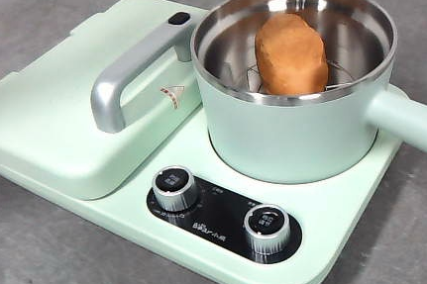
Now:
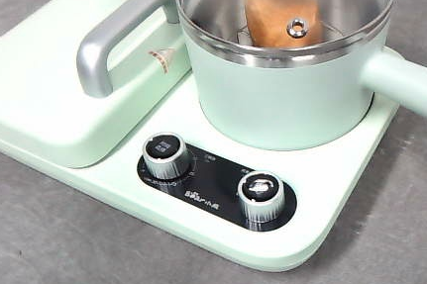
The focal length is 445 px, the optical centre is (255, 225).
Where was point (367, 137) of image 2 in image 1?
[371, 170]
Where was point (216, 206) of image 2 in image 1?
[223, 238]
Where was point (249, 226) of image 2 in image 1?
[255, 258]
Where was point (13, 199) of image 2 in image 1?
[25, 228]
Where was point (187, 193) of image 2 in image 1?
[195, 225]
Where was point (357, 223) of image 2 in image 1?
[362, 255]
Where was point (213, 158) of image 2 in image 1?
[221, 191]
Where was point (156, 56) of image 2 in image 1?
[166, 93]
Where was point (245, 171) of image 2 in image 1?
[251, 204]
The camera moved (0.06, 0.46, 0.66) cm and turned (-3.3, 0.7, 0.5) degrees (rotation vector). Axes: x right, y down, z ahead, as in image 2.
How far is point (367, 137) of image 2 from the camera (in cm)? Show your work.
In image 1: (371, 170)
Lens distortion: small
Without the rotation = (371, 170) rotated by (3.3, -0.7, -0.5) degrees = (366, 143)
Shift in y = 143 - 137 = 6 px, too small to triangulate
Depth: about 36.5 cm
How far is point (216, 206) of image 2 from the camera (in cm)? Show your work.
In image 1: (223, 238)
Lens distortion: small
Without the rotation = (223, 238) rotated by (3.3, -0.7, -0.5) degrees = (218, 213)
Shift in y = 213 - 206 = 7 px, too small to triangulate
Depth: about 33.2 cm
